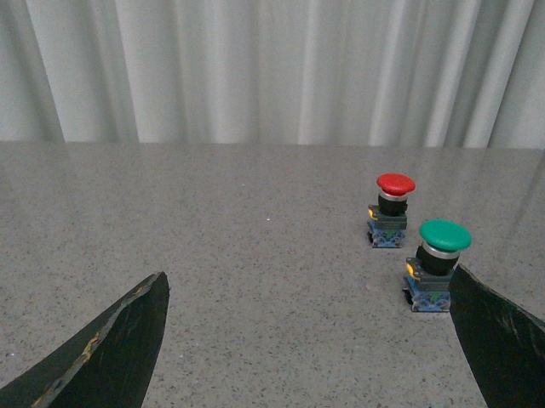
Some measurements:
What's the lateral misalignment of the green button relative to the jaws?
Measured left/right from the fingertips, the green button sits 12.8 cm to the right.
